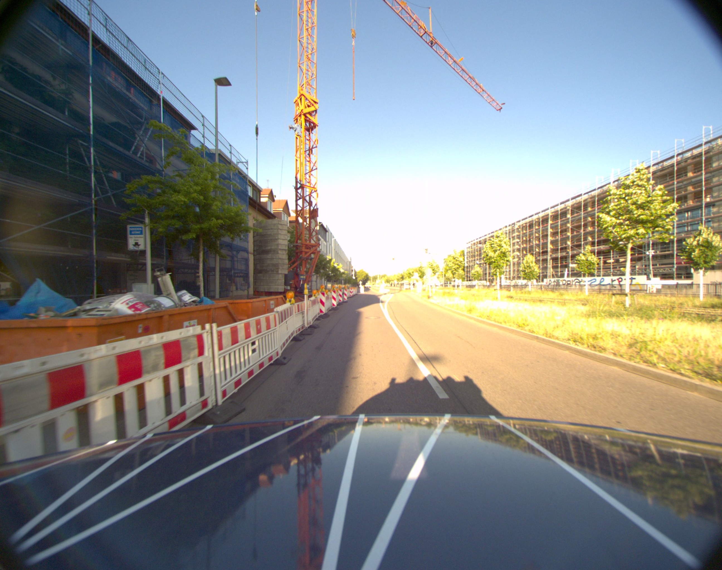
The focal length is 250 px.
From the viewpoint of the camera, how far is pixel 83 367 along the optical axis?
2653mm

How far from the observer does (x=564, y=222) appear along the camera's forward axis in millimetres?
59107

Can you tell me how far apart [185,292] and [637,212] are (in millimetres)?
20904

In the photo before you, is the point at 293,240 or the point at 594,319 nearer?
the point at 594,319

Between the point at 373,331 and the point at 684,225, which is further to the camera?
the point at 684,225

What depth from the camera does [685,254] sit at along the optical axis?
65.6ft

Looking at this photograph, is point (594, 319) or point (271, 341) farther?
point (594, 319)

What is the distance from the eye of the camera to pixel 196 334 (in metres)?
4.35

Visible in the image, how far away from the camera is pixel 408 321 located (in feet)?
36.7

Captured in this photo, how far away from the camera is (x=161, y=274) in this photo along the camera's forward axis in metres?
9.76

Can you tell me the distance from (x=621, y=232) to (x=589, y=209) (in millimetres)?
57789

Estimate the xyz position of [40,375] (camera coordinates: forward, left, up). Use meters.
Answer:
(2.61, 3.32, -0.91)

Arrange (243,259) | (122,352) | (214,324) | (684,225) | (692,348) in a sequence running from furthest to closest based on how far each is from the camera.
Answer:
(684,225), (243,259), (692,348), (214,324), (122,352)

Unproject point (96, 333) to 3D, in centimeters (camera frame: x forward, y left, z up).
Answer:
(278, 292, -51)

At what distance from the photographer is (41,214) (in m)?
6.45

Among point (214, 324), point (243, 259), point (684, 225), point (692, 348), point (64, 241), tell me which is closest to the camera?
point (214, 324)

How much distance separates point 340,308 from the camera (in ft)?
60.3

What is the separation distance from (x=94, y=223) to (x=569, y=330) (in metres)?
14.3

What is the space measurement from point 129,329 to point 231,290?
1645 cm

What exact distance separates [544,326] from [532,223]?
75.9 m

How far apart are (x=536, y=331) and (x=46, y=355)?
32.5 ft

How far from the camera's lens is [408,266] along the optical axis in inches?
2381

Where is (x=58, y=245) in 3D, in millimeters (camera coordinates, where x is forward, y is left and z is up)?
(6723, 8055, 1113)
